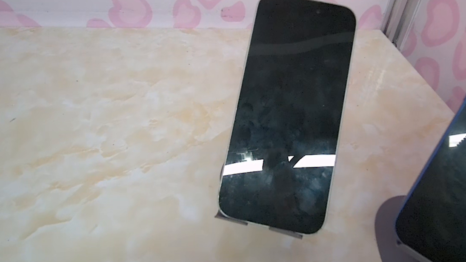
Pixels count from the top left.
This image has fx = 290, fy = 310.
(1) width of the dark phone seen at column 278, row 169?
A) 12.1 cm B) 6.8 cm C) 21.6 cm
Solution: B
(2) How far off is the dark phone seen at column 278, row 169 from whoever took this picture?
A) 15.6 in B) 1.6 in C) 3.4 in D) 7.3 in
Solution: D
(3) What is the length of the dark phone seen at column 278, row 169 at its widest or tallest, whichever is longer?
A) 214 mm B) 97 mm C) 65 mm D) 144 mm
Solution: D
